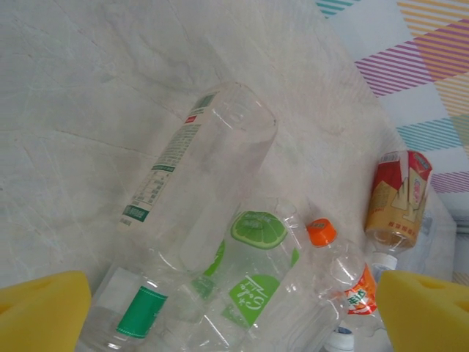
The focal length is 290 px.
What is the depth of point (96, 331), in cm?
15.8
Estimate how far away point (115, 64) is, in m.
0.212
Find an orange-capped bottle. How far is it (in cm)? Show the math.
Pixel: (322, 233)
Edges: (321, 219), (377, 328)
Size in the image = √((377 − 321)² + (328 − 219)²) = 123 px
Real size ≈ 14.7 cm
Depth = focal length × real size / size in the image = 290 × 14.7 / 123 = 34.7 cm
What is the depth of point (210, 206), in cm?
18.7
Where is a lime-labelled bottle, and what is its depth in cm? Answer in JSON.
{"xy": [256, 279], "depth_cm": 21.0}
